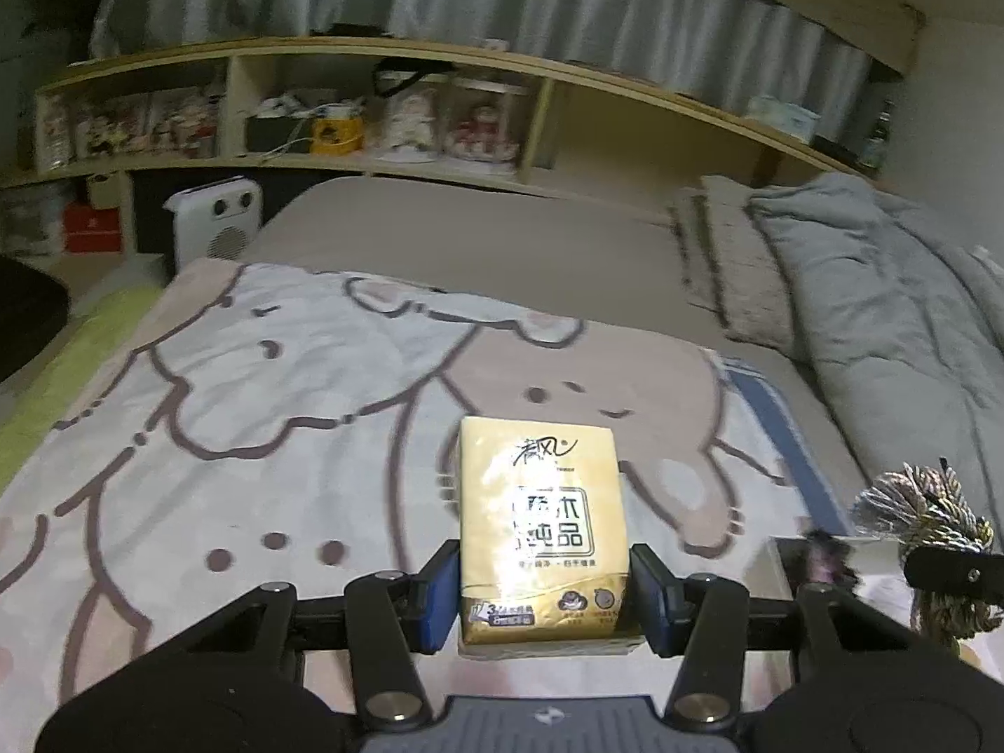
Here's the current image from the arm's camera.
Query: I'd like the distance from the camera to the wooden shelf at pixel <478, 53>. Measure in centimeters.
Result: ~84 cm
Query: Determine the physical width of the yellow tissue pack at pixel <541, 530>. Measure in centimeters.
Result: ~5 cm
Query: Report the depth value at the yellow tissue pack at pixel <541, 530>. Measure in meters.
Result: ~0.14 m
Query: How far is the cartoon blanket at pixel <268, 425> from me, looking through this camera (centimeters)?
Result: ~40 cm
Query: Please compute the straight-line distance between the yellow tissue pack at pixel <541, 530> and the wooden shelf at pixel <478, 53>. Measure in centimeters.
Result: ~106 cm
